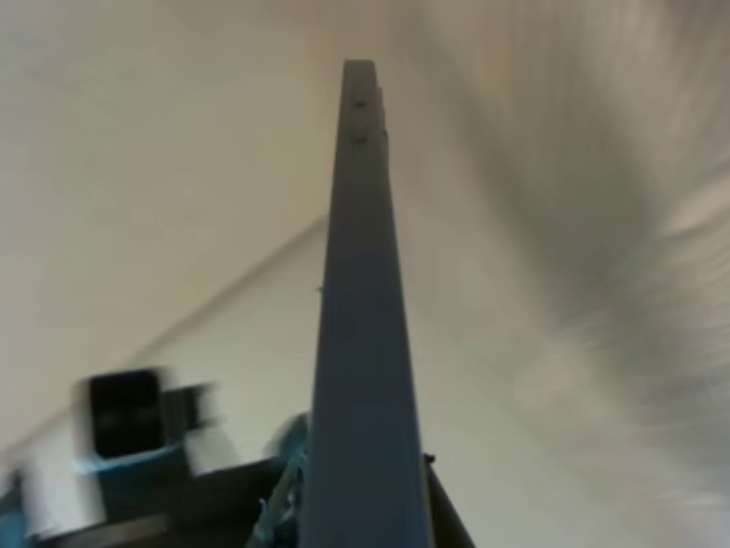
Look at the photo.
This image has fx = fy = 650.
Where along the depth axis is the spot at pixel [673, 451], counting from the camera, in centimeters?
Somewhere near 48.0 centimeters.
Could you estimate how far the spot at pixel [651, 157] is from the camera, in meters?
0.262 meters from the camera.
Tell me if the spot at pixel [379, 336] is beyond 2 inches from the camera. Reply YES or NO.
YES
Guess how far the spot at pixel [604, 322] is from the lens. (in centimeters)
Looks like 42.0 centimeters.
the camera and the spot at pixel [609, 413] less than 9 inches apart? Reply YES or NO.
NO
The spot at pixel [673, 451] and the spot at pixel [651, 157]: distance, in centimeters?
The distance is about 30.6 centimeters.
